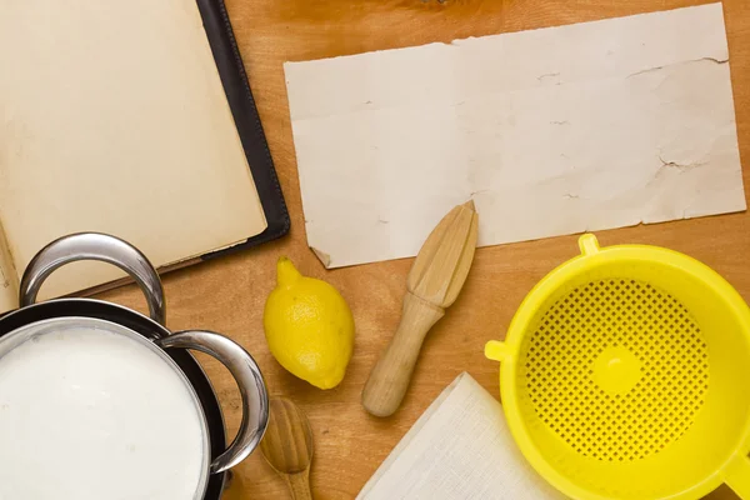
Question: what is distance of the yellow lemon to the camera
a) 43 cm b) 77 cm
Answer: b)

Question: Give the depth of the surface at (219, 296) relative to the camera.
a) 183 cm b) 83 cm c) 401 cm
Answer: b)

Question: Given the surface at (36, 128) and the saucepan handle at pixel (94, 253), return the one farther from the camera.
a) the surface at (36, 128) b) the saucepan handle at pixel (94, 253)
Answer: a)

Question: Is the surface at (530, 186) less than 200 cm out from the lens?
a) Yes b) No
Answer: a)

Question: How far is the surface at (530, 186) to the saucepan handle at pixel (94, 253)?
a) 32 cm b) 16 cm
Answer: a)

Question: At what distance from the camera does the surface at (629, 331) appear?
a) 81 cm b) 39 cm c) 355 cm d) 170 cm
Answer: a)

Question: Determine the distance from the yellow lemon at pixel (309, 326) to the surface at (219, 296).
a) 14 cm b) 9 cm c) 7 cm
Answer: b)

